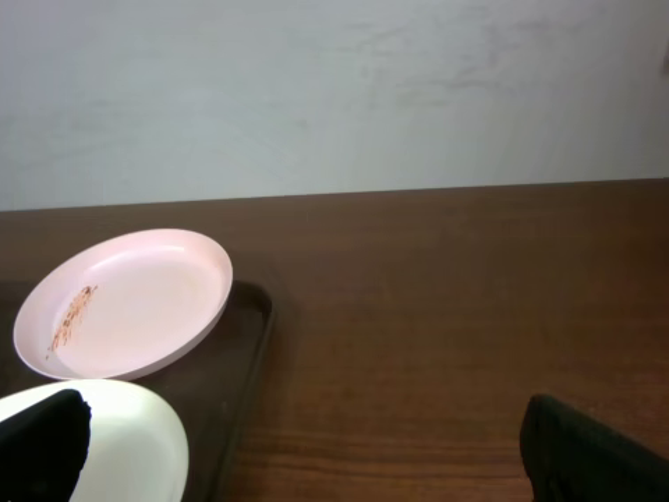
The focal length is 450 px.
depth of the spot at (484, 391):
0.312 metres.
the spot at (434, 41) distance from viewpoint:
0.515 metres.
the spot at (613, 145) range from camera:
0.565 metres.
depth at the spot at (243, 276):
0.452 metres.
